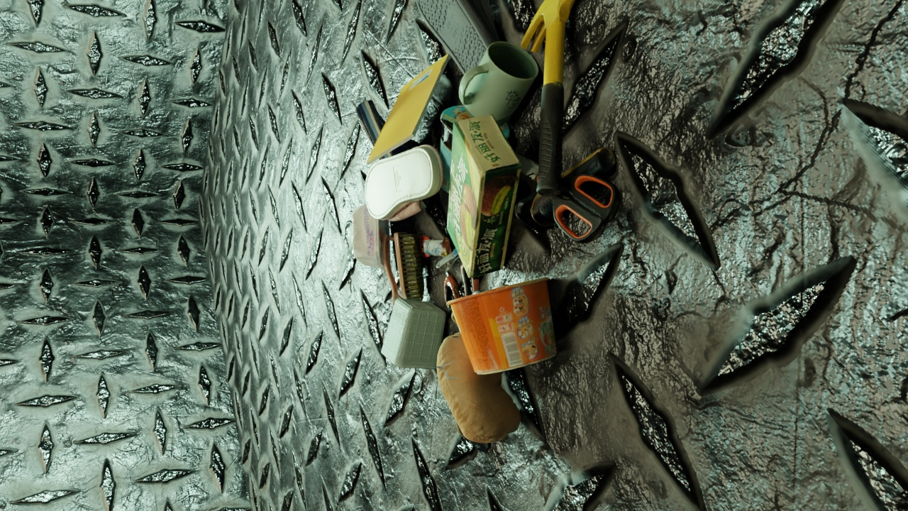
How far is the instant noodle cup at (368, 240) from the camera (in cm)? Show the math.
Opposite edges: (365, 205), (365, 265)
Real span ≈ 12.2 cm
Apparent span = 265 - 205 = 60 px
Focal length ≈ 650 px
Distance from the camera = focal length * real span / apparent span = 650 * 12.2 / 60 = 132.2 cm
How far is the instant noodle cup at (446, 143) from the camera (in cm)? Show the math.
Opposite edges: (446, 108), (446, 190)
Real span ≈ 13.3 cm
Apparent span = 190 - 108 = 82 px
Distance from the camera = focal length * real span / apparent span = 650 * 13.3 / 82 = 105.4 cm
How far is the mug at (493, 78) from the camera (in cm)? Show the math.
Opposite edges: (518, 46), (474, 116)
Real span ≈ 12.3 cm
Apparent span = sqrt((518 - 474)^2 + (116 - 46)^2) = 83 px
Distance from the camera = focal length * real span / apparent span = 650 * 12.3 / 83 = 96.3 cm
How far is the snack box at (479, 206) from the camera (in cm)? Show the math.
Opposite edges: (487, 115), (479, 276)
Real span ≈ 24.4 cm
Apparent span = sqrt((487 - 479)^2 + (276 - 115)^2) = 161 px
Distance from the camera = focal length * real span / apparent span = 650 * 24.4 / 161 = 98.5 cm
